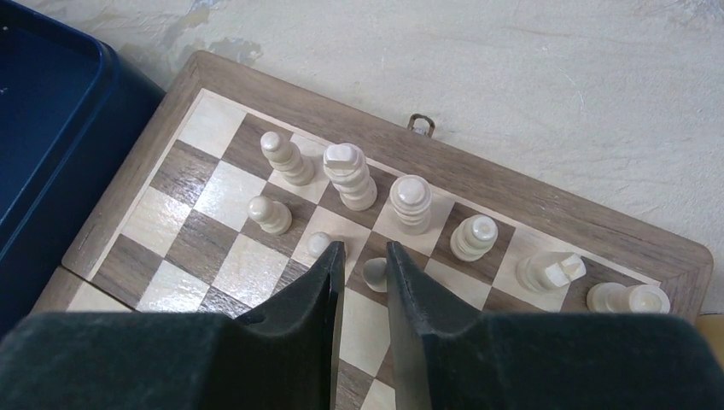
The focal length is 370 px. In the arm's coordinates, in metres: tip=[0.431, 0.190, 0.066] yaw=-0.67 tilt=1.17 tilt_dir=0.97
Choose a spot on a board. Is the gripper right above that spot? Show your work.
Board: at (172, 251)
Going straight down, the gripper lands at: (374, 259)
Offset right in the picture ≈ -0.106 m
Offset up in the picture ≈ 0.004 m
Picture right, in the arm's axes = (cos(yaw), sin(yaw)) = (cos(-0.67), sin(-0.67)) = (0.784, -0.621)
Picture up, in the arm's axes = (-sin(yaw), cos(yaw)) = (0.621, 0.784)
Move = offset right × picture right + offset up × picture up = -0.106 × (0.784, -0.621) + 0.004 × (0.621, 0.784) = (-0.081, 0.069) m
Target = tip + move = (0.431, 0.190) + (-0.081, 0.069) = (0.350, 0.259) m
Distance to move = √((-0.081)² + 0.069²) = 0.106 m
Lined up (within 0.02 m)? 0.106 ≥ 0.02, so no
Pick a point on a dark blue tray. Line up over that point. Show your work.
Dark blue tray: at (78, 70)
Going straight down, the gripper lands at: (374, 259)
Offset right in the picture ≈ -0.208 m
Offset up in the picture ≈ 0.136 m
Picture right, in the arm's axes = (cos(yaw), sin(yaw)) = (cos(-0.67), sin(-0.67)) = (0.784, -0.621)
Picture up, in the arm's axes = (-sin(yaw), cos(yaw)) = (0.621, 0.784)
Move = offset right × picture right + offset up × picture up = -0.208 × (0.784, -0.621) + 0.136 × (0.621, 0.784) = (-0.079, 0.236) m
Target = tip + move = (0.431, 0.190) + (-0.079, 0.236) = (0.352, 0.426) m
Distance to move = √((-0.079)² + 0.236²) = 0.249 m
Lined up already (within 0.02 m)? 0.249 ≥ 0.02, so no
